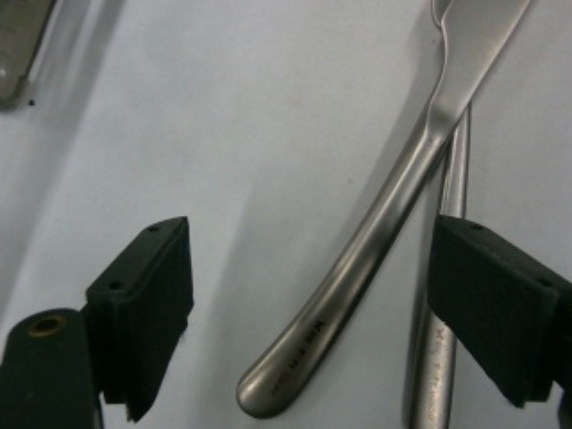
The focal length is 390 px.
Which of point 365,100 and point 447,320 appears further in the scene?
point 365,100

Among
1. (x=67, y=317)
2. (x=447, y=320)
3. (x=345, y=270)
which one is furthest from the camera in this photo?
(x=345, y=270)

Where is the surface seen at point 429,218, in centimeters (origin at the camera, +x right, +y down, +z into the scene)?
(4.7, 0.1, 12.8)

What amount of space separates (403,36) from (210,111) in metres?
0.070

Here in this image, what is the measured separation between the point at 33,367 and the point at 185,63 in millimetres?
110

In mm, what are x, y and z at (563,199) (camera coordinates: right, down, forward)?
(90, -5, 126)

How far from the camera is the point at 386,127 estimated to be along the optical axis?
0.428 ft

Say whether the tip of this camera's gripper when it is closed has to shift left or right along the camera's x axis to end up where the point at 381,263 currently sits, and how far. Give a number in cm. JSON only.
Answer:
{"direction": "right", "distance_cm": 2.4}

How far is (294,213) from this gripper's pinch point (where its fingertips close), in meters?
0.020

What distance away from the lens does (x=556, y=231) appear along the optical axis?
12.6 centimetres

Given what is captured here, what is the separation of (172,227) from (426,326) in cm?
8.8

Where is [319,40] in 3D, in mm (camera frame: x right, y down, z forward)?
(11, -60, 133)

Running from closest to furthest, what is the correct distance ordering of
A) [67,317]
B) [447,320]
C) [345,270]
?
[67,317], [447,320], [345,270]

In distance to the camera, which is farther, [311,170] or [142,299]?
[311,170]

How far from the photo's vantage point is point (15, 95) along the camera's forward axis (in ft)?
0.442

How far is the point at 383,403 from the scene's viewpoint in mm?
127

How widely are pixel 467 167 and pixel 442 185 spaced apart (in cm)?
1.1

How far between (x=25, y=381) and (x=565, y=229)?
0.147m

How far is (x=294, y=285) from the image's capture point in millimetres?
130

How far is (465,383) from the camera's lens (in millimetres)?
126

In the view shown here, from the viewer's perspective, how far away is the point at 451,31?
130mm

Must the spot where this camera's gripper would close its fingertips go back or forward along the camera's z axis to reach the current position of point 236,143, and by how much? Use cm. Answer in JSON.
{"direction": "forward", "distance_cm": 1.9}

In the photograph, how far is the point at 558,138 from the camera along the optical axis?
127mm

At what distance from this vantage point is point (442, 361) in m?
0.126

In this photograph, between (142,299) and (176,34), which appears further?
(176,34)

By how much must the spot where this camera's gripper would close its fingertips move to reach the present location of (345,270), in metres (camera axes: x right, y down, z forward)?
(0.012, 0.011, 0.014)
